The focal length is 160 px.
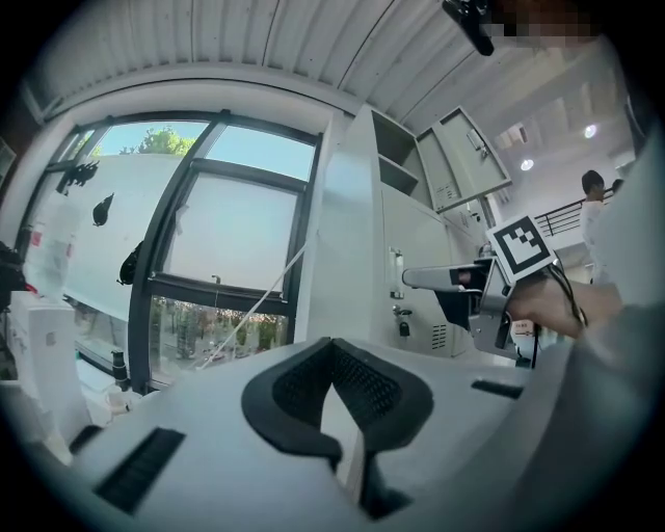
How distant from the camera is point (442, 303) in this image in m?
0.208

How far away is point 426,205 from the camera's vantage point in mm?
503

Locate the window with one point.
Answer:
[223,239]

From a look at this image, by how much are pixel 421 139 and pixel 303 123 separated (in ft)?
3.763

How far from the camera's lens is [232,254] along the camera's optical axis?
2.810 feet

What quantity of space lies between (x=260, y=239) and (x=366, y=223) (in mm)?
799

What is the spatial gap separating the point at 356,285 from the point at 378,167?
12.46 inches

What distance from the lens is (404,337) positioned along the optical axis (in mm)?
293

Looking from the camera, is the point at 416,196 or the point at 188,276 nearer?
the point at 416,196

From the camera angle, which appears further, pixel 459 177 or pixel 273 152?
pixel 273 152

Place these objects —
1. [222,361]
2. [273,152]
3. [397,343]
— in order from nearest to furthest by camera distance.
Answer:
1. [397,343]
2. [222,361]
3. [273,152]

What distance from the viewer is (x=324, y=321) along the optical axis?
0.469 m

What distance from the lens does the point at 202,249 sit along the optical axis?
30.92 inches

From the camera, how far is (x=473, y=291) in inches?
5.96

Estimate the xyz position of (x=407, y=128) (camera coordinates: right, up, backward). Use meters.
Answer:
(0.846, 1.492, -1.323)

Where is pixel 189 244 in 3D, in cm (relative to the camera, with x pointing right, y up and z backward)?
(-85.6, 10.9, -75.8)

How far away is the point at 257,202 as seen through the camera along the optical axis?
3.216 ft

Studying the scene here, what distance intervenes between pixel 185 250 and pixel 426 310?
1190mm
